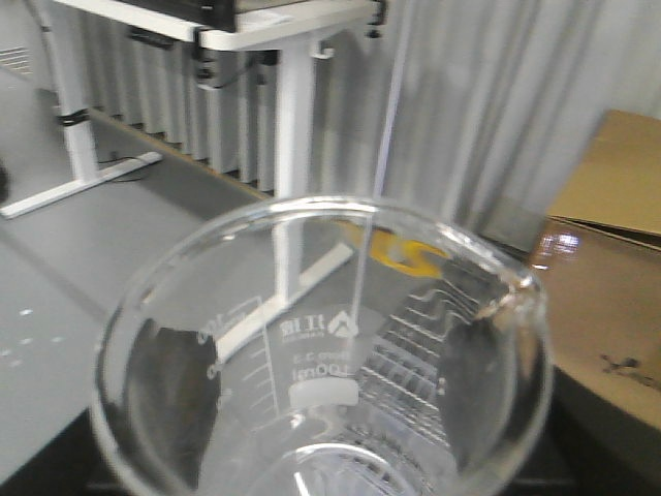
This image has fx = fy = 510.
Checking: how far is the spot at pixel (97, 234) from my camera right now? (Unit: m)
About 1.81 m

How far does the spot at pixel (237, 185) lie from the point of view of this shot? (Unit: m)
About 2.14 m

How far into the scene is the spot at pixel (376, 92), counting from the camera? (Unit: m)
About 1.59 m

Compute the depth of the spot at pixel (454, 58) in camera coordinates. (Unit: m)
About 1.41 m

Which lies at the greater depth: the spot at pixel (148, 233) or the spot at pixel (612, 39)?
The spot at pixel (148, 233)

